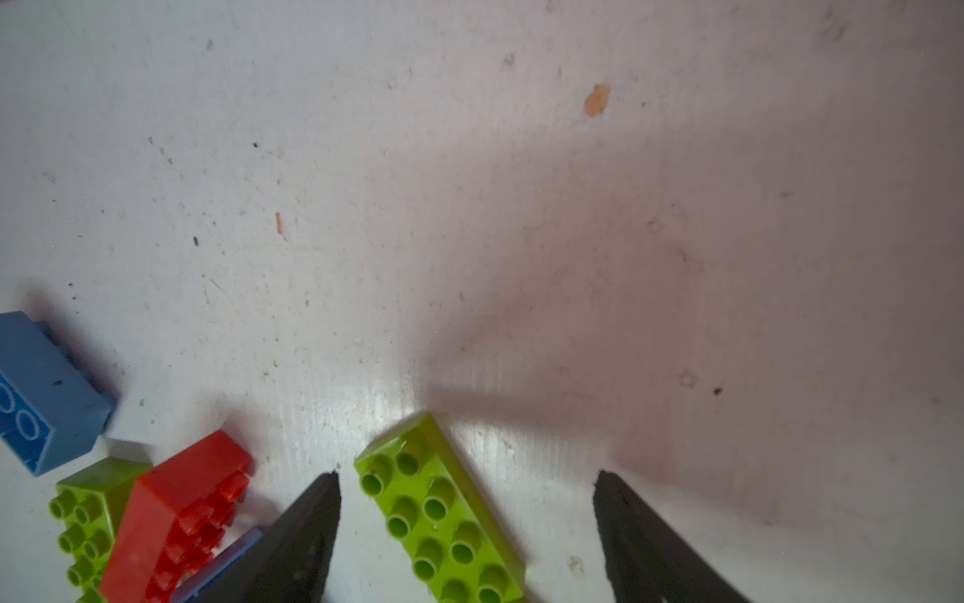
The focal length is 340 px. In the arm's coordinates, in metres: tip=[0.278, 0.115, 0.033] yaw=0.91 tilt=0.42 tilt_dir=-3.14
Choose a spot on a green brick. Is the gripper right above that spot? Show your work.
Green brick: at (443, 516)
Where the gripper would land: (478, 445)
Offset right in the image ~ -0.009 m
Offset up in the image ~ -0.019 m
Image right, in the arm's axes = (cos(yaw), sin(yaw)) = (cos(0.91), sin(0.91)) = (0.614, 0.790)
Image up, in the arm's axes = (-sin(yaw), cos(yaw)) = (-0.790, 0.614)
Move = offset right * image right + offset up * image up = -0.009 * (0.614, 0.790) + (-0.019) * (-0.790, 0.614) = (0.009, -0.019) m
Goal = tip + move = (0.278, 0.115) + (0.009, -0.019) = (0.287, 0.096) m
Length of the move = sqrt(0.009**2 + (-0.019)**2) = 0.021 m
Lined up (within 0.02 m)? 0.021 >= 0.02, so no
